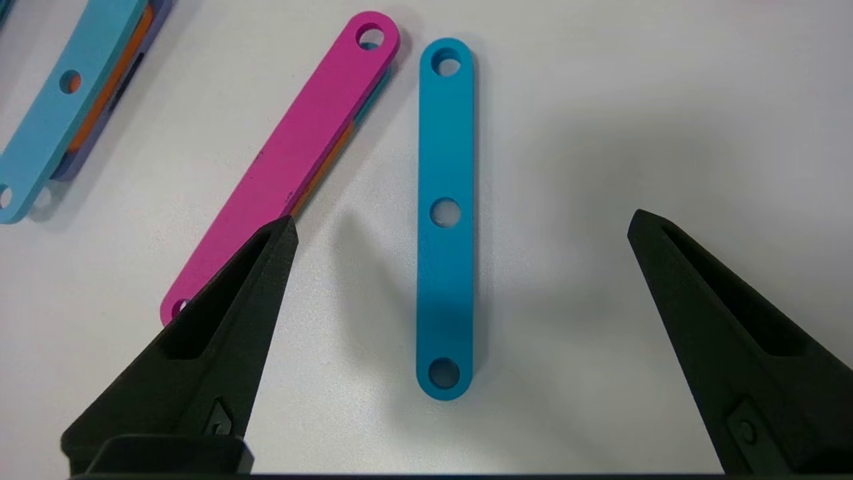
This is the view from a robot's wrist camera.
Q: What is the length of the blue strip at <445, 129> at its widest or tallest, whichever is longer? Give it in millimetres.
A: It measures roughly 116 millimetres.
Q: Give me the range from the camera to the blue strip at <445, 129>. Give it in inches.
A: Depth: 5.6 inches.
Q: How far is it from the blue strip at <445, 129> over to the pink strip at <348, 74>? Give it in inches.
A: Just about 1.5 inches.
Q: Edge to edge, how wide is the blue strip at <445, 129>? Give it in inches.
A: The blue strip at <445, 129>: about 0.7 inches.
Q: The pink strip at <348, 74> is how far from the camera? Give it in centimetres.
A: Estimated at 14.4 centimetres.
